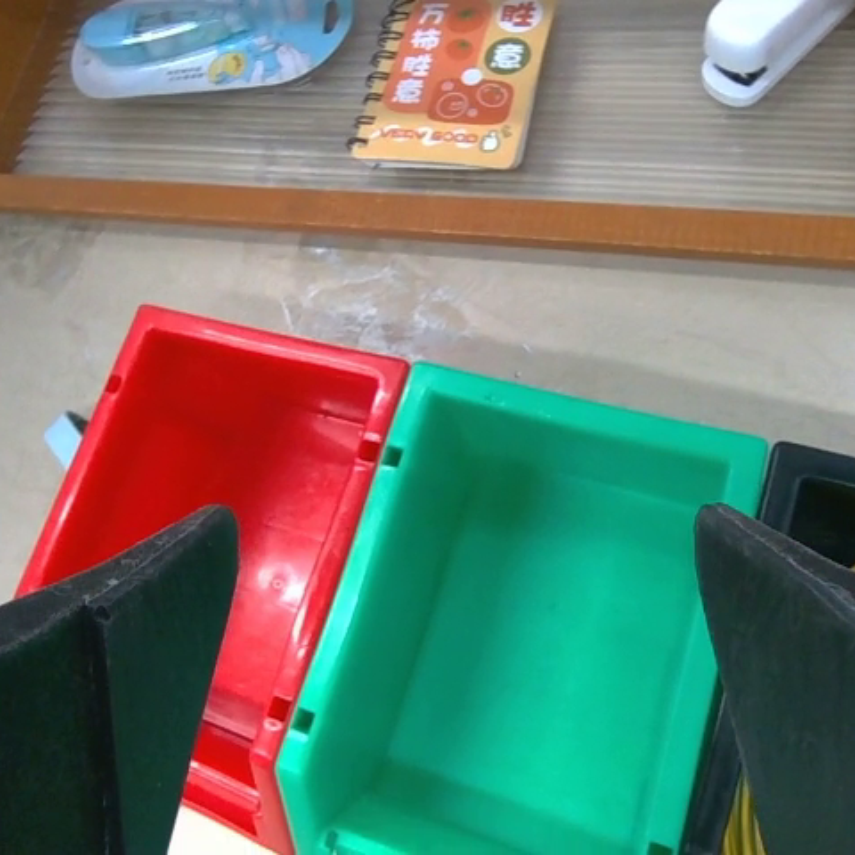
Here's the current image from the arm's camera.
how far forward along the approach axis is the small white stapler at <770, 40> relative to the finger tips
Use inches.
9.2 inches more.

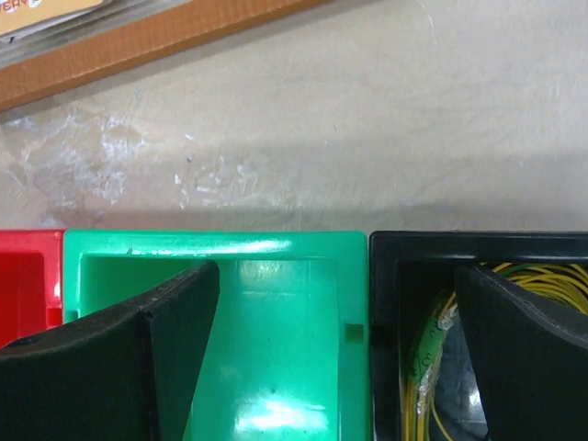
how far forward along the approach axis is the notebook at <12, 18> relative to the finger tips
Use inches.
5.7 inches more.

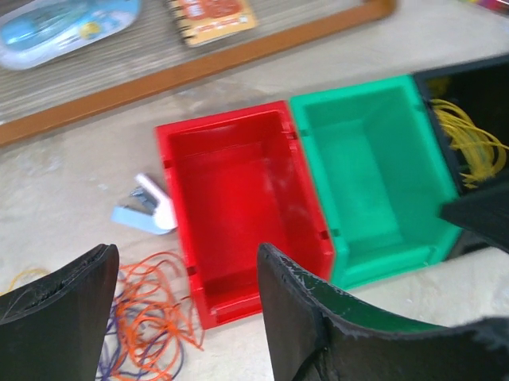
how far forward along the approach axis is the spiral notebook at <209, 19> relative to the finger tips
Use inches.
12.0 inches more.

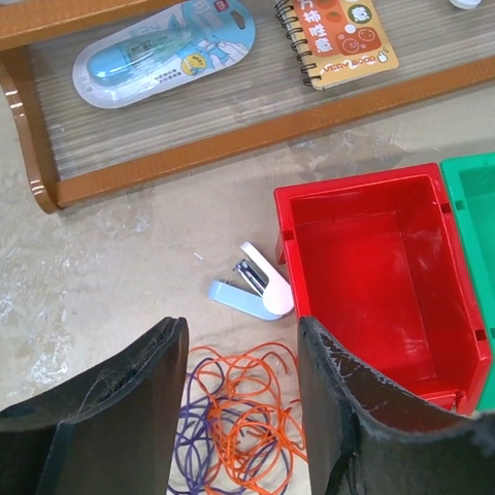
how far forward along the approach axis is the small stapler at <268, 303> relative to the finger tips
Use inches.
4.7 inches more.

